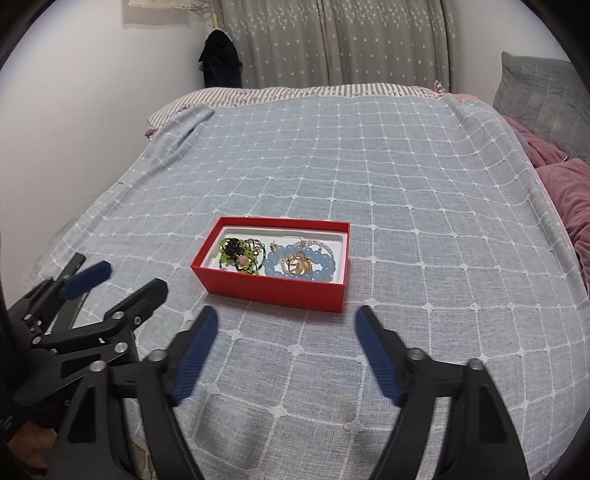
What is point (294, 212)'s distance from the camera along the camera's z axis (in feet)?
1.290

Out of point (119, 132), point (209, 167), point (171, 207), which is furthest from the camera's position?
point (119, 132)

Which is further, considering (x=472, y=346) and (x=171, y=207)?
(x=171, y=207)

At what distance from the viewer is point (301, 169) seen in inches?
20.74

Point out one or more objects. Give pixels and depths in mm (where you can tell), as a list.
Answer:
- wall [161, 9]
- red jewelry box [271, 286]: 236 mm

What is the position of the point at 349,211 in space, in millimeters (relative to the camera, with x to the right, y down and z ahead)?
(93, -48, 380)

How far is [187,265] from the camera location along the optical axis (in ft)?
1.068

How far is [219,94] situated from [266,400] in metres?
1.209

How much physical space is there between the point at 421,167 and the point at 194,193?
1.882 ft

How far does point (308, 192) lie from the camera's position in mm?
441

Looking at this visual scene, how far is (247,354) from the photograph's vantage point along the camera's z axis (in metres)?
0.217

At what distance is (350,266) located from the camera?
0.959 feet

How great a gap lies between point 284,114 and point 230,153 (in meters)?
0.287

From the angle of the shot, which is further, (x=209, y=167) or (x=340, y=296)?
(x=209, y=167)

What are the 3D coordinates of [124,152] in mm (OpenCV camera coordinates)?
(-1373, -730, 1351)

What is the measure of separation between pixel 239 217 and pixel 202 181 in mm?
330

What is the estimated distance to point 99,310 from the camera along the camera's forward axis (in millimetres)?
267

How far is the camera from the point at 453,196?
383mm
